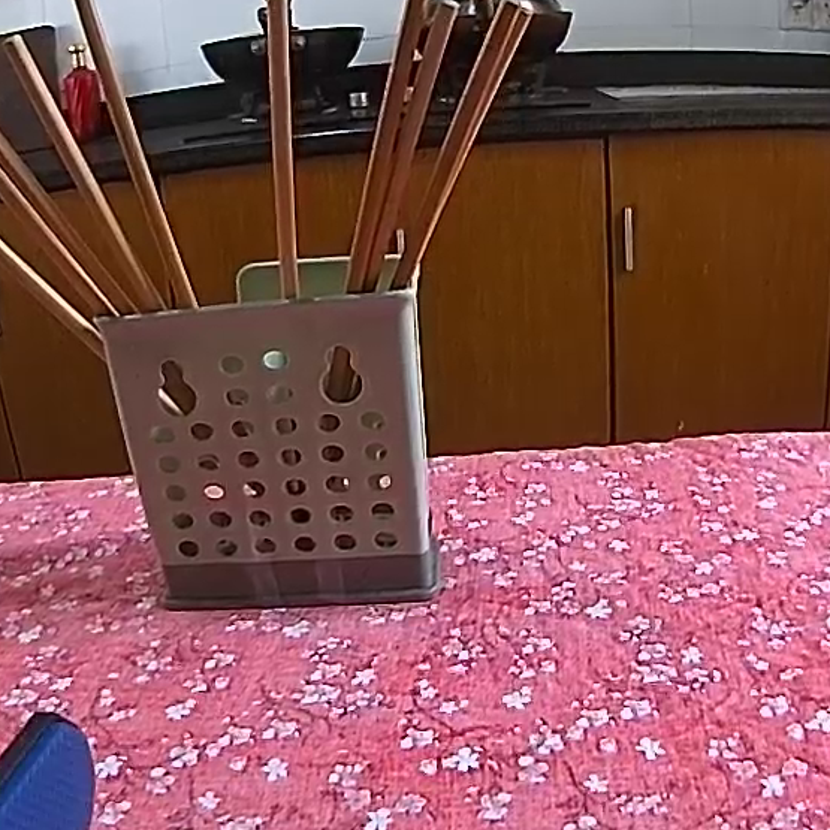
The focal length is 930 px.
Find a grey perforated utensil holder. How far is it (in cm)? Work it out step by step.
Position in the image: (268, 419)
Opposite edges: (132, 468), (426, 442)
Apparent span = sqrt((426 - 132)^2 + (468 - 442)^2) = 295 px
Actual span: about 12.7 cm
Depth = focal length * actual span / apparent span = 930 * 12.7 / 295 = 40.0 cm
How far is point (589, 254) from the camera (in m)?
1.51
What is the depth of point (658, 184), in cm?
146.2
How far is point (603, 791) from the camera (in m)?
0.29
